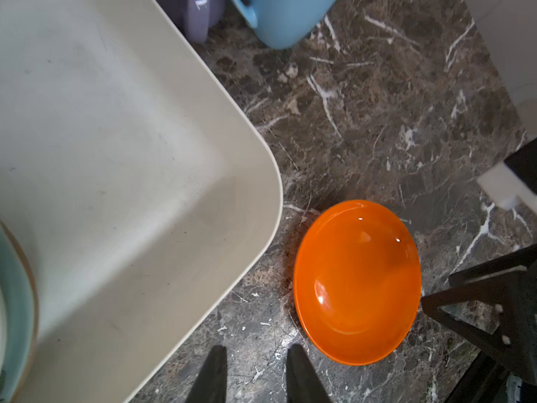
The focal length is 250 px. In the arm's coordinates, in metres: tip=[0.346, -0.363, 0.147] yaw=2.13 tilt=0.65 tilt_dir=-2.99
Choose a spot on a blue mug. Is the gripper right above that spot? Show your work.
Blue mug: pixel (288, 21)
Spot straight below the gripper: (211, 299)
Offset right in the image ≈ 0.054 m
Offset up in the image ≈ 0.224 m
Image right, in the arm's axes = (cos(yaw), sin(yaw)) = (cos(2.13), sin(2.13)) = (-0.531, 0.848)
Image up, in the arm's axes = (-sin(yaw), cos(yaw)) = (-0.848, -0.531)
Move = offset right × image right + offset up × image up = 0.054 × (-0.531, 0.848) + 0.224 × (-0.848, -0.531) = (-0.219, -0.073) m
Goal = tip + move = (0.346, -0.363) + (-0.219, -0.073) = (0.127, -0.436) m
Distance to move = √((-0.219)² + (-0.073)²) = 0.231 m
Lined up (within 0.02 m)? 0.231 ≥ 0.02, so no
